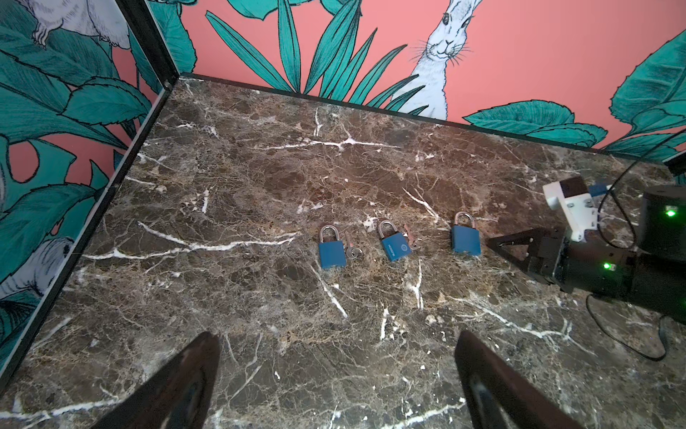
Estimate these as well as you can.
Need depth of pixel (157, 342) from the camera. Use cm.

About 29.7 centimeters

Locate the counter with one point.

(260, 167)

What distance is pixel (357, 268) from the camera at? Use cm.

About 36.9 centimeters

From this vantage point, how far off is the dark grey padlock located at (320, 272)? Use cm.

Dark grey padlock not visible

